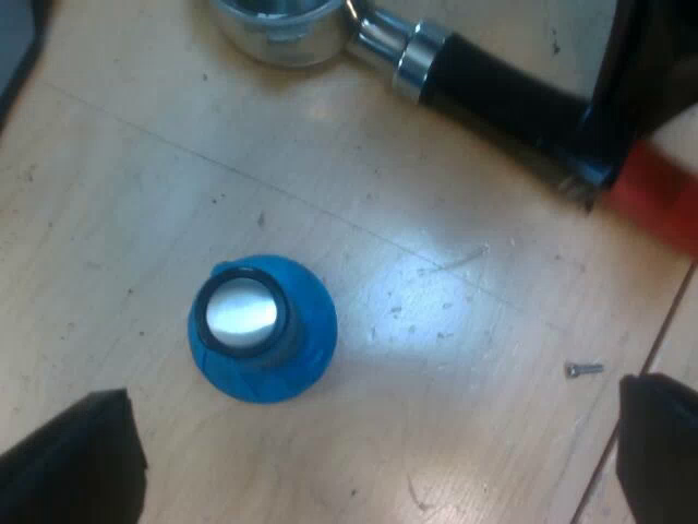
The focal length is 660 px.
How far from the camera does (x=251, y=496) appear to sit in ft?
0.749

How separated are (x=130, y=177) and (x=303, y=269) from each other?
2.81 inches

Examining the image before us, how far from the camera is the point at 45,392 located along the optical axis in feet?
0.749

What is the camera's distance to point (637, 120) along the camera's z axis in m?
0.219

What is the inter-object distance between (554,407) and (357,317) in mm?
77

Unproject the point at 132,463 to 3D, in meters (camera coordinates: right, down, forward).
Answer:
(-0.040, 0.032, 0.117)

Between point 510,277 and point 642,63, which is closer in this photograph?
point 642,63

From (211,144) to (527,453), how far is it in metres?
0.158

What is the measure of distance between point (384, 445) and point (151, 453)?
80mm

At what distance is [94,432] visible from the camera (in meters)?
0.102

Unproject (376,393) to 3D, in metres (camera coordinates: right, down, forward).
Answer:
(0.007, 0.041, 0.234)

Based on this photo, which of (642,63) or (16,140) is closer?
(642,63)

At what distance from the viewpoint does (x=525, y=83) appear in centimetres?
22.5

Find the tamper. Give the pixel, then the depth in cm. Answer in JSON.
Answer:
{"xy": [262, 325], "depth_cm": 16.9}

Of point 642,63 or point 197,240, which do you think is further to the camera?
point 197,240

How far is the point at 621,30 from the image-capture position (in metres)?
0.197

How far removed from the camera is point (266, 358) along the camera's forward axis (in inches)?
7.02

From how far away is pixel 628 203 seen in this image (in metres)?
0.229
